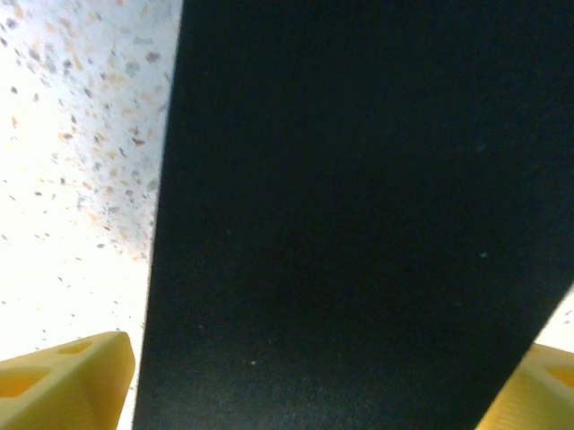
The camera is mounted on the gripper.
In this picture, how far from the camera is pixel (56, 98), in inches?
Somewhere near 3.7 in.

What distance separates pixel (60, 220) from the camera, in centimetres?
Somewhere near 11.0 cm.

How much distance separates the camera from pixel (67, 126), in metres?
0.096 m.

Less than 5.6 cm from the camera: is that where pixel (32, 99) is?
No

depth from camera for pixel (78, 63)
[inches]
Roughly 3.5 in.

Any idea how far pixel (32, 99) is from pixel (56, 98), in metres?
The distance is about 0.007 m.

